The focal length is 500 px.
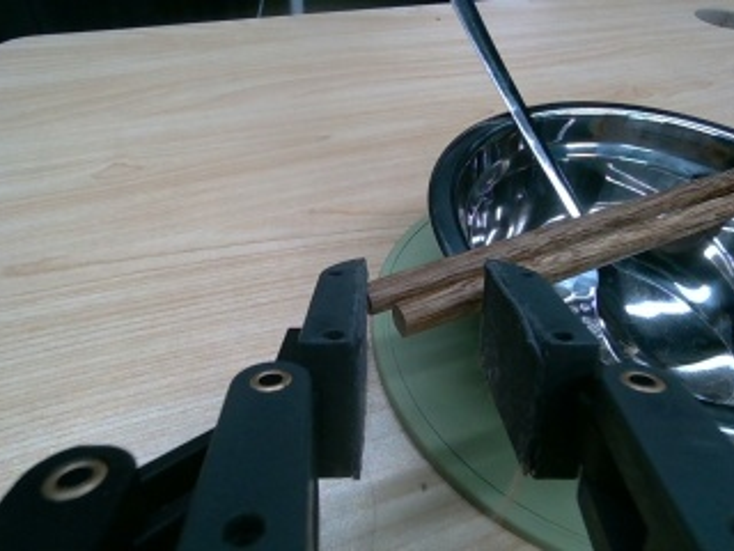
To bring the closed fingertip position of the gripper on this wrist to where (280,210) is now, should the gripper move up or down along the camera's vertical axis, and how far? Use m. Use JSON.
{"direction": "up", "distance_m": 0.036}

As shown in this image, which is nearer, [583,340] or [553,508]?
[583,340]

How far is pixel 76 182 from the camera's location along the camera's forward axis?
0.225 meters

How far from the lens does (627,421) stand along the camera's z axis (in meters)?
0.061

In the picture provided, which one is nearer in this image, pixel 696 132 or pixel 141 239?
pixel 696 132

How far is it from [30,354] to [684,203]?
20.5 centimetres

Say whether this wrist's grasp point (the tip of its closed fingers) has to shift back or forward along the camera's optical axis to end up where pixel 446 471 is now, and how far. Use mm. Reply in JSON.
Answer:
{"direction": "forward", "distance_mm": 23}

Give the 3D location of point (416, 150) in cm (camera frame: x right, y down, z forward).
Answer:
(2.5, -6.4, 25.3)

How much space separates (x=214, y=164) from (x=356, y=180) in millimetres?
69

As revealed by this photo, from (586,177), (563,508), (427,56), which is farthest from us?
(427,56)

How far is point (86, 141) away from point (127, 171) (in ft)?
0.121

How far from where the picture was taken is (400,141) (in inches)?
10.20

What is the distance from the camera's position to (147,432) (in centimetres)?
14.4

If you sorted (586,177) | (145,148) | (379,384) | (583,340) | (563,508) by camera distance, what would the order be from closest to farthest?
(583,340) < (563,508) < (379,384) < (586,177) < (145,148)

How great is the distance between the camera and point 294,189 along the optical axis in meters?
0.227

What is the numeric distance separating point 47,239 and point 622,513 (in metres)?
0.214

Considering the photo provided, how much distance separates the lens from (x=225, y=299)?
180mm

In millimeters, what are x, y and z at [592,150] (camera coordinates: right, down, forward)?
(84, -46, 183)

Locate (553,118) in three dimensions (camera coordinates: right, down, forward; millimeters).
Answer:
(67, -57, 178)

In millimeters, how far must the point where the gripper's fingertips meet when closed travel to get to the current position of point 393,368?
49

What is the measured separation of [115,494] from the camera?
0.054 meters

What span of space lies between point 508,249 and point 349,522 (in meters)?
0.081

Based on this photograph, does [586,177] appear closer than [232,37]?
Yes

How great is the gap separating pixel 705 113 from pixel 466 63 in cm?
14.8

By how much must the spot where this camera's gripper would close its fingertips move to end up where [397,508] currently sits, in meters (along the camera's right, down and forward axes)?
(-0.004, 0.054, 0.018)

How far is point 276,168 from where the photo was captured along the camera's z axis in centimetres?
23.8

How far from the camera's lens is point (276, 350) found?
166 millimetres
